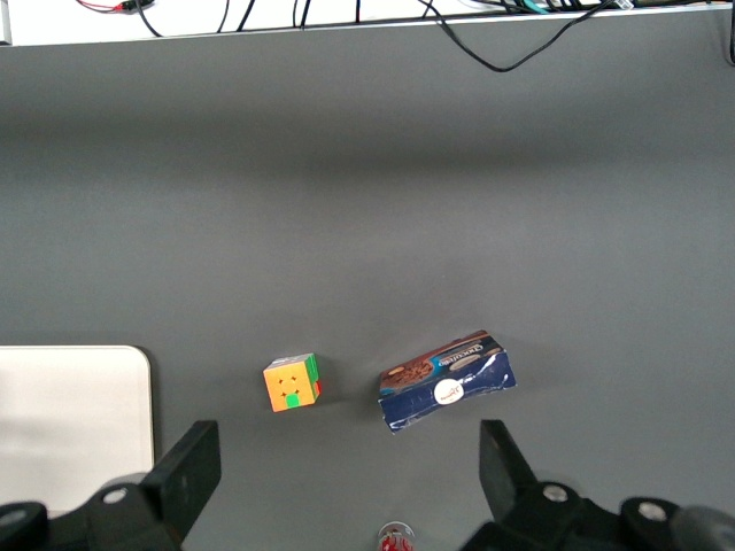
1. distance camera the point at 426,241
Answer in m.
It's 0.626 meters away.
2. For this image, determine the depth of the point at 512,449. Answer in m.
Looks like 0.120 meters.
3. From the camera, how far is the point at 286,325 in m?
About 0.636 meters.
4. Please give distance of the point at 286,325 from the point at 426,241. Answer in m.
approx 0.227 meters
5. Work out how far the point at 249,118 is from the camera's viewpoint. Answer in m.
Its depth is about 0.623 meters.
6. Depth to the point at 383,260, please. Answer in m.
The depth is 0.629 meters.
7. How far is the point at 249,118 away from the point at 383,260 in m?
Straight line: 0.265 meters.
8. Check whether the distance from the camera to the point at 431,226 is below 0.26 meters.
no
